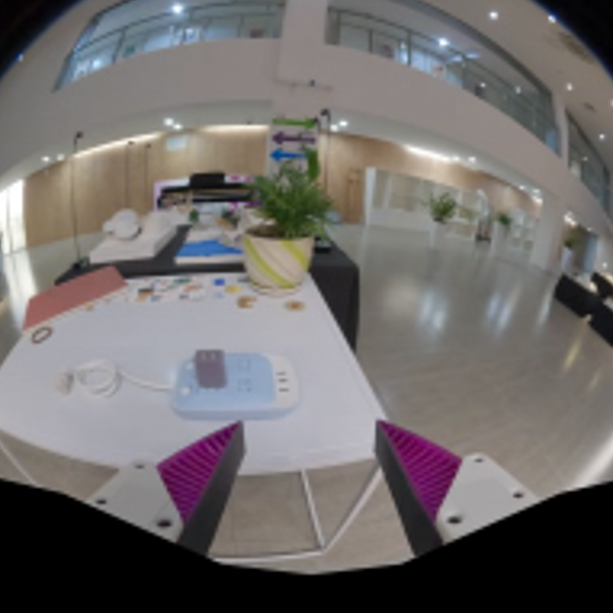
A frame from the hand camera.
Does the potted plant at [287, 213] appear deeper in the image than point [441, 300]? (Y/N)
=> N
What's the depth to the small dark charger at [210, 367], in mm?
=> 338
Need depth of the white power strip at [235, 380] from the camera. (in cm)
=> 36.9
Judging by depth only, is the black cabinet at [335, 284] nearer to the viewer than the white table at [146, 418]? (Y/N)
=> N
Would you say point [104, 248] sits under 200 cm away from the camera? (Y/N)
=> Y
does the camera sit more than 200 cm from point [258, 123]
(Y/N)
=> Y
